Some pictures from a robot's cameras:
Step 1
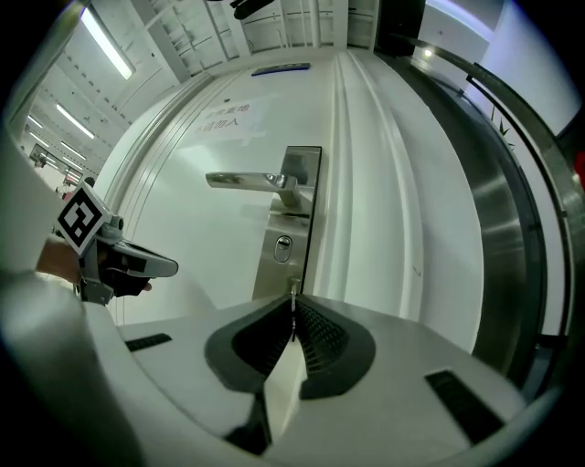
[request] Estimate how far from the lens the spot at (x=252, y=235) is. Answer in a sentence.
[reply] Relative to the camera, the spot at (x=252, y=235) sits at a depth of 21.9 cm.
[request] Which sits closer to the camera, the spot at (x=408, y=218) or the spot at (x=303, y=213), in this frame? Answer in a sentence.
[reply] Of the spot at (x=408, y=218) and the spot at (x=303, y=213), the lower depth value goes to the spot at (x=408, y=218).
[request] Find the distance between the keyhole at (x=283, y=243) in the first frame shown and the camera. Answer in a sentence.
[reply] From the look of it, the keyhole at (x=283, y=243) in the first frame shown is 20.1 cm from the camera.
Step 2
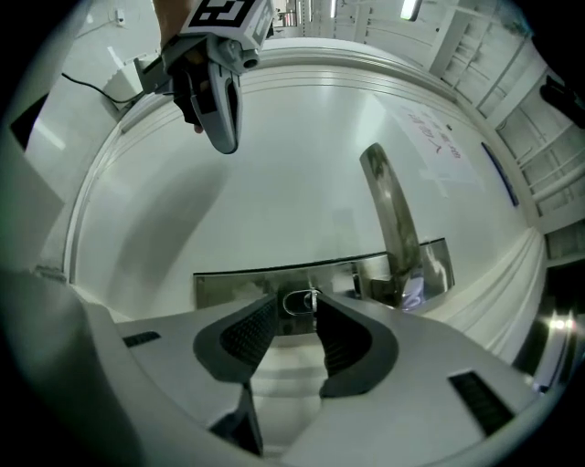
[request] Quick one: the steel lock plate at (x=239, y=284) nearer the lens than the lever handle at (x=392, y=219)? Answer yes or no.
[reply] no
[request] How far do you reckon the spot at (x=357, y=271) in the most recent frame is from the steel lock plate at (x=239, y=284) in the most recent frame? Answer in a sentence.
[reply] Taking depth into account, the spot at (x=357, y=271) in the most recent frame and the steel lock plate at (x=239, y=284) in the most recent frame are 12.9 cm apart.
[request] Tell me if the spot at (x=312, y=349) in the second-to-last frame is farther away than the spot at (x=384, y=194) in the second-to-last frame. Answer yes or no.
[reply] no
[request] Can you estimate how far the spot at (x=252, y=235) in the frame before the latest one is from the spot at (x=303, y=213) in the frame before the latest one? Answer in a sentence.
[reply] The real-world distance between the spot at (x=303, y=213) in the frame before the latest one and the spot at (x=252, y=235) in the frame before the latest one is approximately 8.9 cm.
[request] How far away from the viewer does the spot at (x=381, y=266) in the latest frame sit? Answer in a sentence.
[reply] The distance from the camera to the spot at (x=381, y=266) in the latest frame comes out to 13.5 cm.
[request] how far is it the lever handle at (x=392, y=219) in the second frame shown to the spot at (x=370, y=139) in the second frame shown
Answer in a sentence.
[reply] Measured in 3D, the distance from the lever handle at (x=392, y=219) in the second frame shown to the spot at (x=370, y=139) in the second frame shown is 19.5 cm.
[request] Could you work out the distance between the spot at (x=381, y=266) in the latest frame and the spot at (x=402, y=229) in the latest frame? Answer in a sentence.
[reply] The actual distance between the spot at (x=381, y=266) in the latest frame and the spot at (x=402, y=229) in the latest frame is close to 6.9 cm.
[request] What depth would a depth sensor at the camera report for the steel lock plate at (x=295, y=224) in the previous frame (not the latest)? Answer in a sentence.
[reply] The z-distance from the camera to the steel lock plate at (x=295, y=224) in the previous frame (not the latest) is 20.5 cm.
